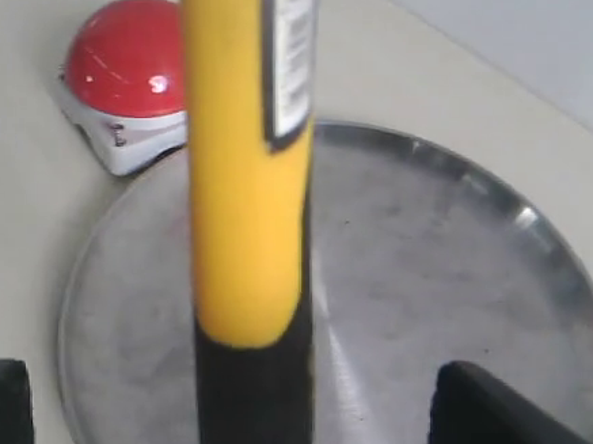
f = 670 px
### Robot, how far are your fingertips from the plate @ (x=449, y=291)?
27.4cm

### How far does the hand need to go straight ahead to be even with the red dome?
29.0cm

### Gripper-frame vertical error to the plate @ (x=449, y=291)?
Down: 9.1cm

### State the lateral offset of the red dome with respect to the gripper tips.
Left: 5.3cm

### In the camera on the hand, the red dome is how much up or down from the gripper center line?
Up: 2.7cm

